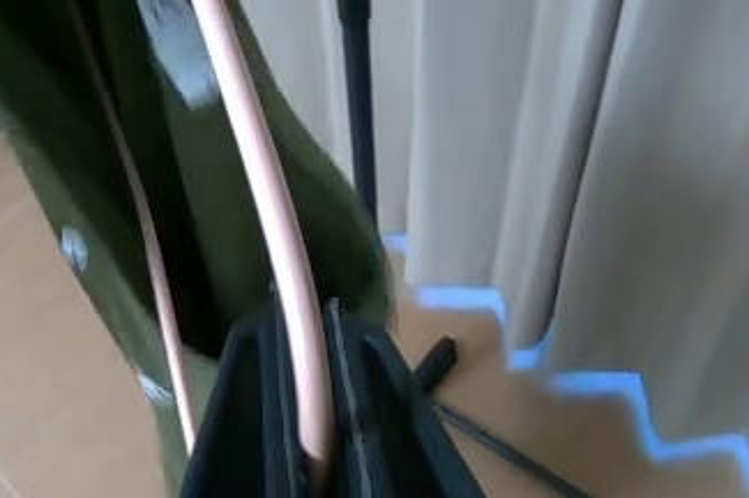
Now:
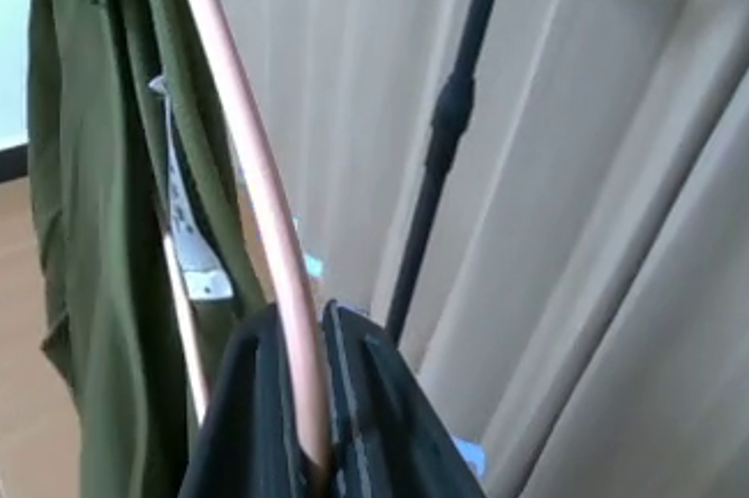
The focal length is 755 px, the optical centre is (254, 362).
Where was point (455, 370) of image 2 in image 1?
[441, 221]
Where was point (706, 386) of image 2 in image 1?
[722, 149]
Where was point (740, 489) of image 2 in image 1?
out of view
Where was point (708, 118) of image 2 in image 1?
out of view
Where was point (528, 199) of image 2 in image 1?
[463, 13]
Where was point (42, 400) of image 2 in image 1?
[35, 410]
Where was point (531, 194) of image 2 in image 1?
[464, 7]
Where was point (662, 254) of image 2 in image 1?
[635, 21]
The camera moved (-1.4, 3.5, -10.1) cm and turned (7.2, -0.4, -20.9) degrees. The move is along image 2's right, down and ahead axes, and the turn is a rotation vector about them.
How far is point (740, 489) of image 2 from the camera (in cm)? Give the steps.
Match in image 1: out of view, so can't triangulate
Depth: about 84.4 cm
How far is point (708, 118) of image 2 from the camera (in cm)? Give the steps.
Match in image 1: out of view, so can't triangulate
Depth: about 71.2 cm
